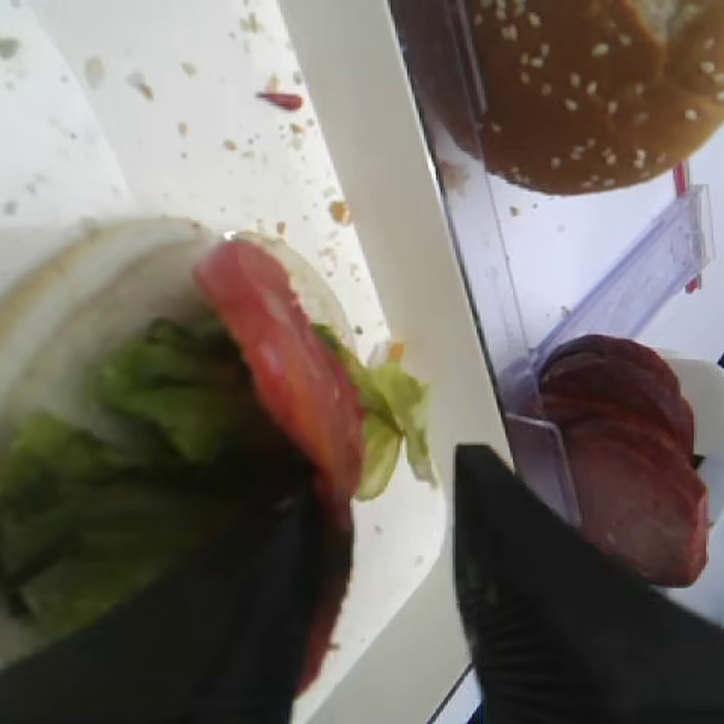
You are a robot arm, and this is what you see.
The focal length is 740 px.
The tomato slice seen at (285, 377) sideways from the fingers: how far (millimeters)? Left by 15 mm.
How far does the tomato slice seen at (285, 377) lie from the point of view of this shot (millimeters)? 106 mm.
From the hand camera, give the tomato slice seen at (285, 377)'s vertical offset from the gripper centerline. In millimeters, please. Up by 25 mm.
